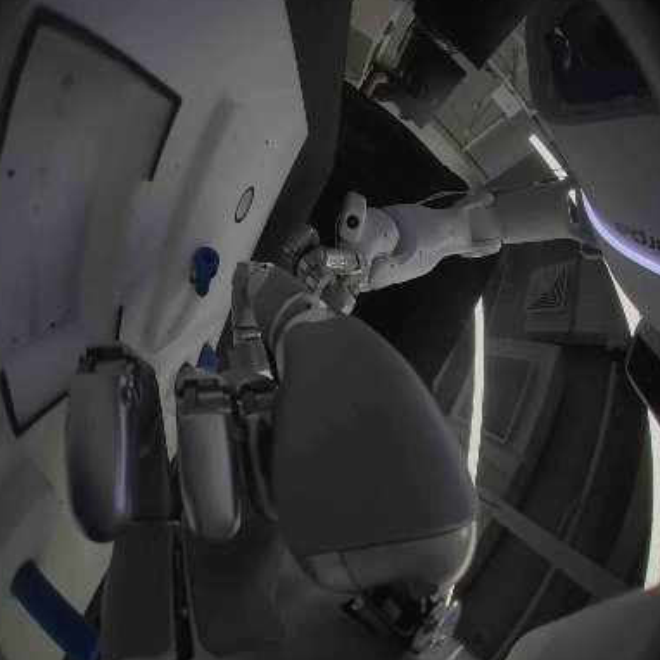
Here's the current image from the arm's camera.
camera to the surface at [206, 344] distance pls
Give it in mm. 191 mm.
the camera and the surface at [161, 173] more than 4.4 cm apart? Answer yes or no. Yes.
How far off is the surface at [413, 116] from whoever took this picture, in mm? 1263 mm.
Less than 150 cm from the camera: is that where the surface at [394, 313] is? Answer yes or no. Yes.
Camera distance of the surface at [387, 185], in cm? 108.9 cm.
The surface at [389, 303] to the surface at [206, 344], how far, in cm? 97.5 cm.
